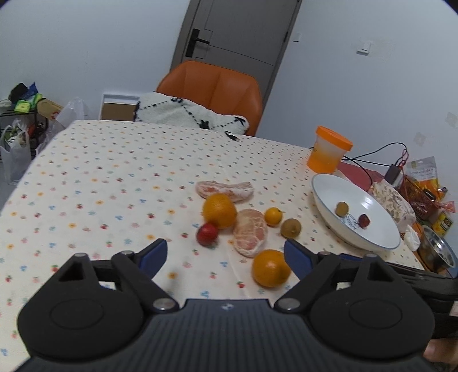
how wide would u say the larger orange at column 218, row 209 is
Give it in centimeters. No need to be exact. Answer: 4 cm
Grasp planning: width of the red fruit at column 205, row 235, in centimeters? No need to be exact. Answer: 2 cm
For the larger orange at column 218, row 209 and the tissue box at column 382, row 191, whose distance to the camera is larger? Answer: the tissue box
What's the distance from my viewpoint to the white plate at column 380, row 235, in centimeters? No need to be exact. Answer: 32 cm
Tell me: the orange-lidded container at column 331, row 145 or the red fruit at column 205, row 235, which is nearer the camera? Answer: the red fruit
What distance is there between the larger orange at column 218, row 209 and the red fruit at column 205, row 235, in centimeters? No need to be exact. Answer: 3 cm
